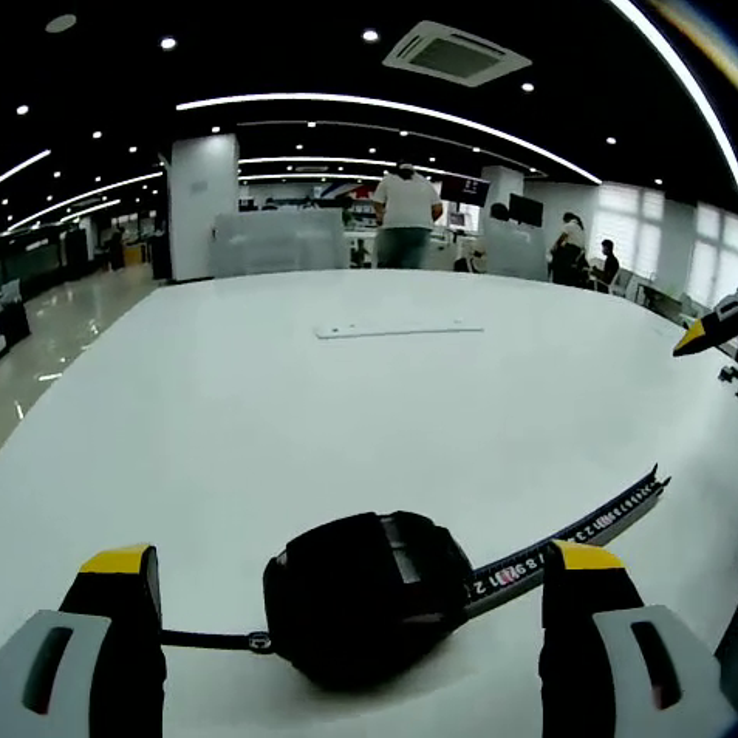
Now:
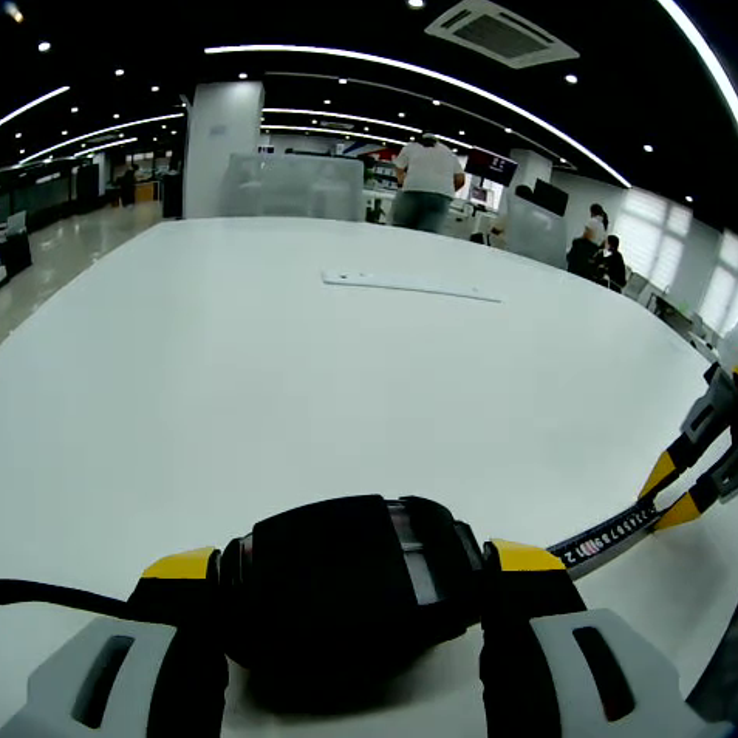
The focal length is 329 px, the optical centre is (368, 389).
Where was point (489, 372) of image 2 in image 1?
[478, 400]
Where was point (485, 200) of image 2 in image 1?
[463, 224]
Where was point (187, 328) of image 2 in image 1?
[199, 395]
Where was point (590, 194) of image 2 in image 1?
[563, 198]
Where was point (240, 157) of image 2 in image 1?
[224, 216]
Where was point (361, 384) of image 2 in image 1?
[361, 429]
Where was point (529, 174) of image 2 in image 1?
[502, 190]
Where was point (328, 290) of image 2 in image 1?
[322, 344]
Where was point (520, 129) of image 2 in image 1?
[487, 146]
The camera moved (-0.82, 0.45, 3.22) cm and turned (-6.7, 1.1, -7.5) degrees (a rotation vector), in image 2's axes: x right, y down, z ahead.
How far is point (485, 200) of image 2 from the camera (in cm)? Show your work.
In image 1: (463, 224)
Lens distortion: too large to triangulate
Depth by eye ~ 351.2 cm
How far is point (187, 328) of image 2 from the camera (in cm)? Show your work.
In image 1: (199, 395)
Lens distortion: too large to triangulate
Depth by eye ~ 28.8 cm
